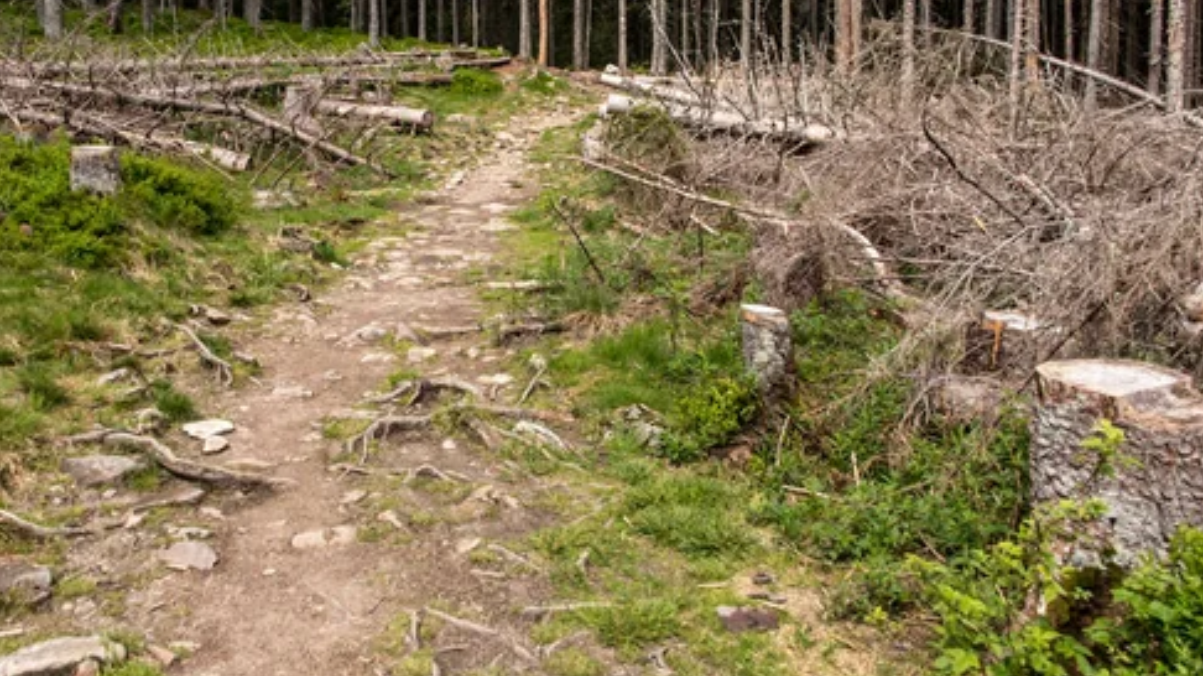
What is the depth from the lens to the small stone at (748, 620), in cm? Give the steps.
Opposite edges: (718, 619), (780, 618)
Actual size across the line of sight ≈ 28.4 cm
Size in the image = √((780 − 718)² + (619 − 618)²) = 62 px
Focal length ≈ 970 px
Depth = focal length × actual size ÷ size in the image = 970 × 28.4 ÷ 62 = 444.3 cm
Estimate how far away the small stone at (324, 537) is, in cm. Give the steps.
Opposite edges: (290, 542), (357, 533)
Actual size across the line of sight ≈ 36.0 cm
Size in the image = √((357 − 290)² + (542 − 533)²) = 68 px
Depth = focal length × actual size ÷ size in the image = 970 × 36.0 ÷ 68 = 513.5 cm
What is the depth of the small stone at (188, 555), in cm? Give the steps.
Opposite edges: (157, 554), (219, 557)
Actual size across the line of sight ≈ 31.4 cm
Size in the image = √((219 − 157)² + (557 − 554)²) = 62 px
Depth = focal length × actual size ÷ size in the image = 970 × 31.4 ÷ 62 = 491.3 cm
